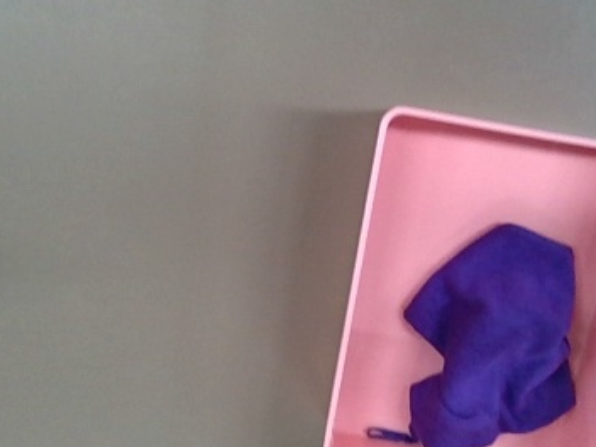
Input: I'm curious how long the purple cloth @ <495, 305> is. I need it in millimetres. Answer in a sentence.
Output: The object referred to as the purple cloth @ <495, 305> is roughly 189 mm long.
Input: what depth is the pink bin @ <454, 176> at
I need it in millimetres. Answer in a sentence.
Output: Relative to the camera, the pink bin @ <454, 176> sits at a depth of 551 mm.
Input: Quick one: is the purple cloth @ <495, 305> under 200 mm wide?
Output: Yep.
